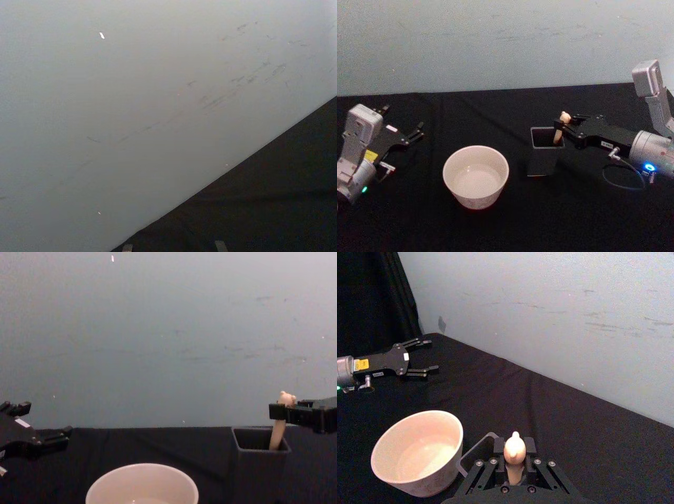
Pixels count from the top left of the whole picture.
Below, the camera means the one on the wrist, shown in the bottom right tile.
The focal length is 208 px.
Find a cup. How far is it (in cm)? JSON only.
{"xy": [418, 451], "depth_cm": 35.5}
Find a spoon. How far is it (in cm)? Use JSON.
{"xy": [515, 454], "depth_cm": 13.8}
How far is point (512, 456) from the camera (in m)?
0.138
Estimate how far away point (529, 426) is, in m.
0.404
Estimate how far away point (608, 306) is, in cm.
36.4
